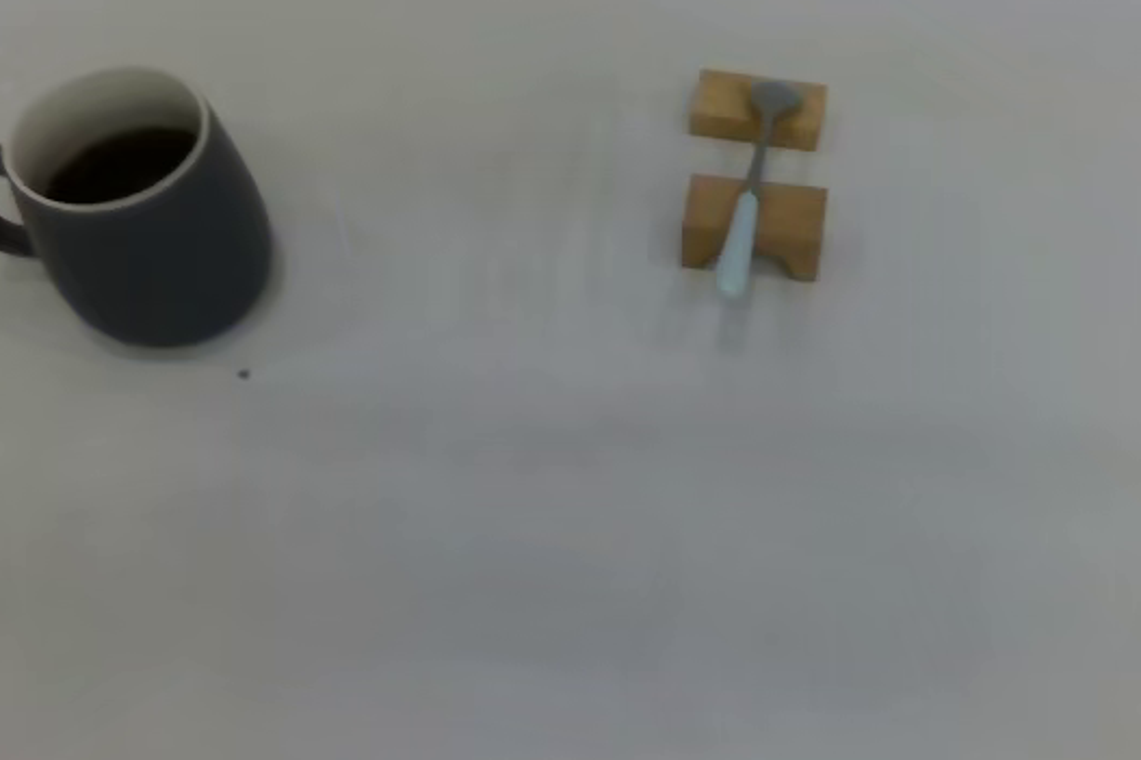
Prompt: Quick one: is the cup under 2 in wide? Yes or no?
Response: no

Prompt: How far is the cup @ (150, 230) from the spoon @ (741, 239), in inches? Tell me briefly.
Response: Straight-line distance, the cup to the spoon: 9.4 in.

